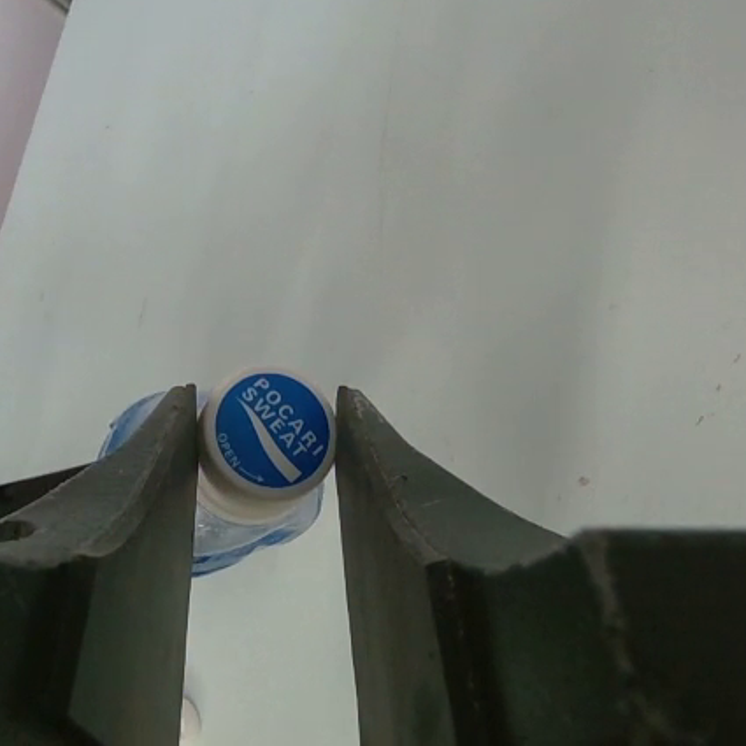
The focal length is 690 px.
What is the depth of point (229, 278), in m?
0.495
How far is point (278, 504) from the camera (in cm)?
12.8
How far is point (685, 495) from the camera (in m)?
0.298
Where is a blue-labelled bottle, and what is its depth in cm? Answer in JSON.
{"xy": [269, 429], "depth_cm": 13.0}
